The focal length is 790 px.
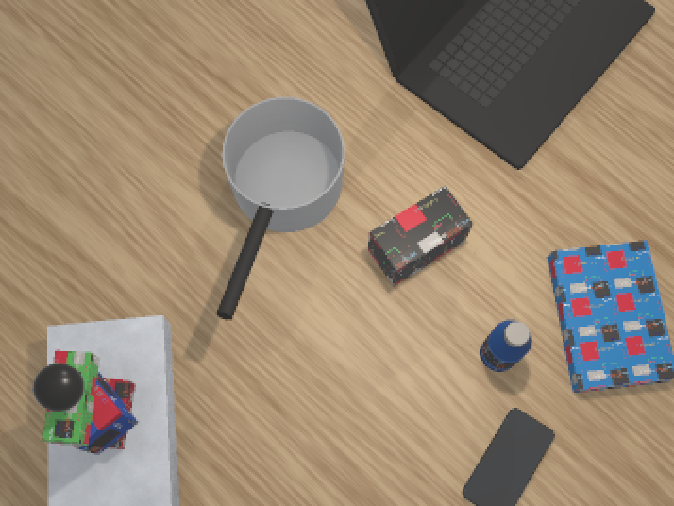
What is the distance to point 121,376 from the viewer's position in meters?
1.042

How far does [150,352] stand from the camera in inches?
41.46

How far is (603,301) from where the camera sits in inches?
43.32

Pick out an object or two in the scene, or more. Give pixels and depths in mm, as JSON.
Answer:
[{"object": "pot", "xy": [280, 172], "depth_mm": 1193}, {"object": "book", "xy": [610, 316], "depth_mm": 1093}, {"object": "box", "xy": [420, 235], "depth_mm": 1084}, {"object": "laptop", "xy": [489, 8], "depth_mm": 1274}]

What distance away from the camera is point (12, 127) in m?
1.225

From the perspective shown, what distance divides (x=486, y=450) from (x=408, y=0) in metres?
0.653

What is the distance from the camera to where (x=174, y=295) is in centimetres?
113.5

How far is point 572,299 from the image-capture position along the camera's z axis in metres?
1.101

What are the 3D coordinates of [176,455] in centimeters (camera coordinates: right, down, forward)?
(-21.9, 27.7, 105.5)

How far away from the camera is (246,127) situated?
115.7 cm

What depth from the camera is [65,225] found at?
3.842 feet

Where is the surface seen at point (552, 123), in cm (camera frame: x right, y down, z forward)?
(32.4, -19.3, 120.9)
